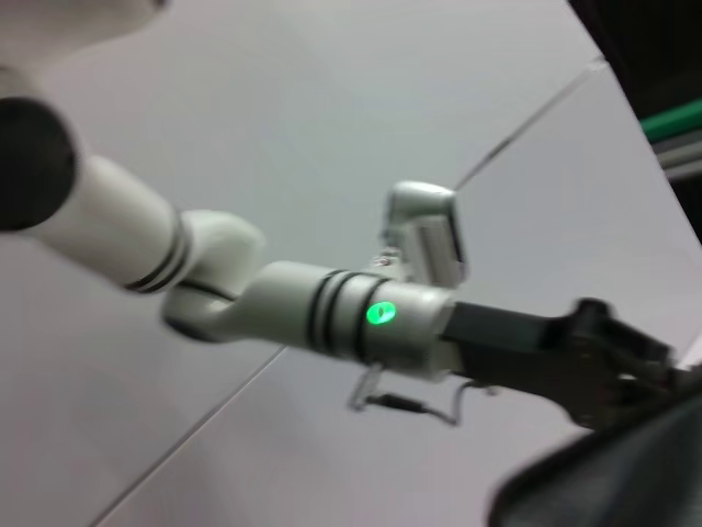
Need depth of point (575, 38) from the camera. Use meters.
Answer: around 0.771 m
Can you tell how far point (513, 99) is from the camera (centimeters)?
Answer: around 72.0 cm
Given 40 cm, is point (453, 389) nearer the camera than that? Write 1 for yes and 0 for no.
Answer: 0
